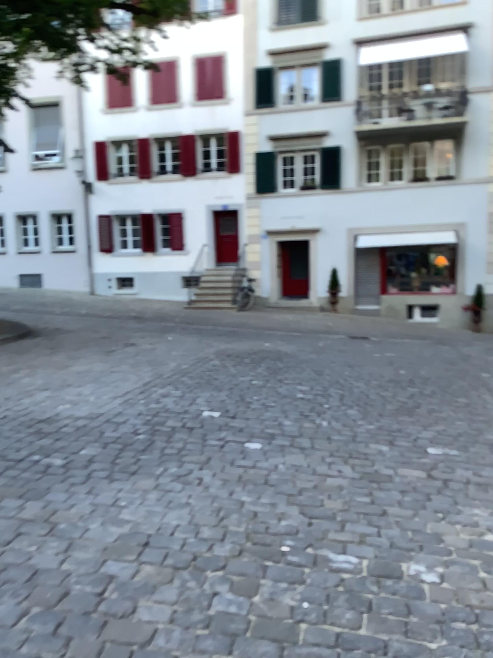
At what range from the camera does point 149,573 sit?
232cm

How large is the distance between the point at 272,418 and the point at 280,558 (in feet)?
7.59

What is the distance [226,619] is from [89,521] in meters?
1.03

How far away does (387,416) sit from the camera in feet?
16.1

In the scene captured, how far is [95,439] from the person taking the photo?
4062mm

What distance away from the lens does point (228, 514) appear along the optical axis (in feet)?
9.52

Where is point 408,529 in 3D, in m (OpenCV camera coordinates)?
(0.83, 1.05, 2.76)

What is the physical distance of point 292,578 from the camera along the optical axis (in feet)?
7.58

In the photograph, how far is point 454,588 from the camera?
2.26 metres

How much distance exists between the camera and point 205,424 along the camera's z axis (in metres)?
4.57

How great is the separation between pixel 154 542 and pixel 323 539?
816mm

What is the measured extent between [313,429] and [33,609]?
280 cm

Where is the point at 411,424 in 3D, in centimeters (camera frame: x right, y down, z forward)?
(142, 88, 468)

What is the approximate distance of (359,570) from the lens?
2375 millimetres

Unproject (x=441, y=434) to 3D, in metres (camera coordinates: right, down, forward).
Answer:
(1.59, 0.91, 4.40)

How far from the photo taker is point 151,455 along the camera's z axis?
3781 millimetres

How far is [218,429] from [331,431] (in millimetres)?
923
